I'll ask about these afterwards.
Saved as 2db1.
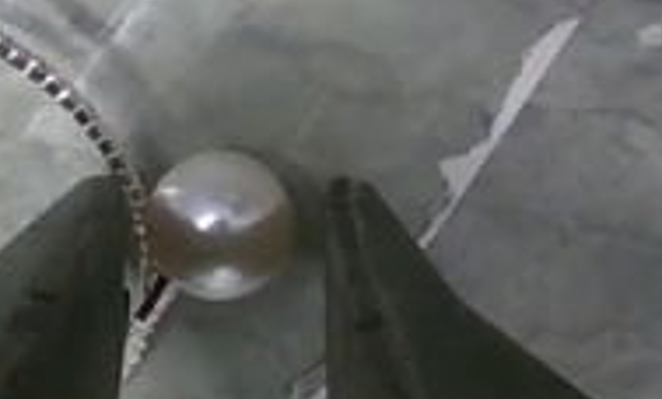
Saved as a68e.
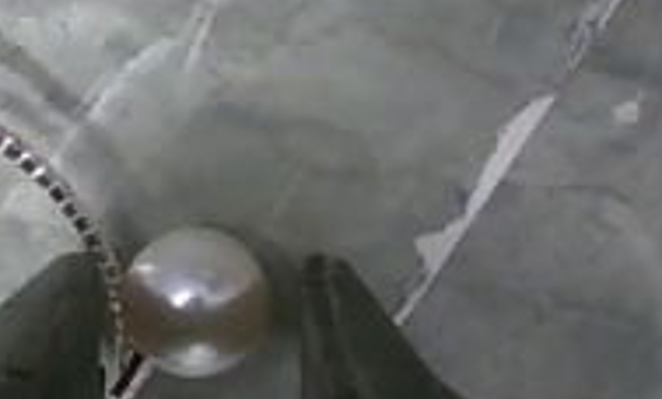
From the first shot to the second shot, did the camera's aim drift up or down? Up.
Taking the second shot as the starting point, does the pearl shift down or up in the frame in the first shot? Up.
